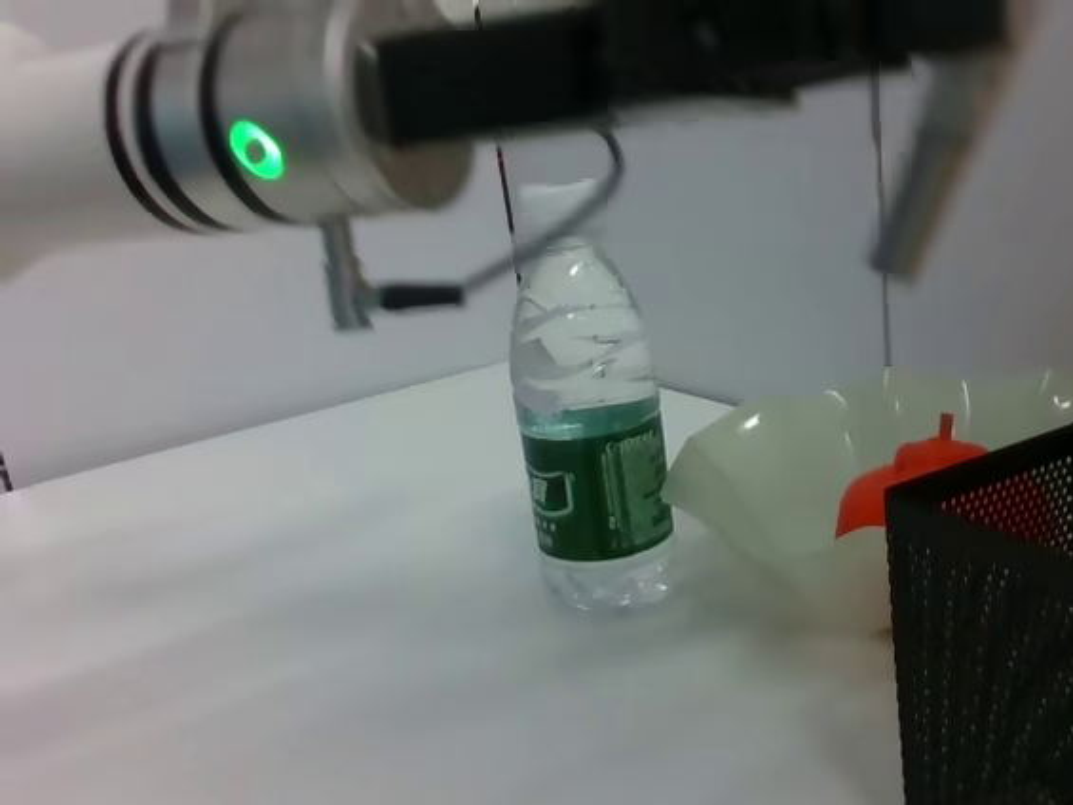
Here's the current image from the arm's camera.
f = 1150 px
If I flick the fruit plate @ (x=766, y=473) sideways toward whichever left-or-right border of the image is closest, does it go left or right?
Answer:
Right.
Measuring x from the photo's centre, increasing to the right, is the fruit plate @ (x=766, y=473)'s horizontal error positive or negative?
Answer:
Positive.
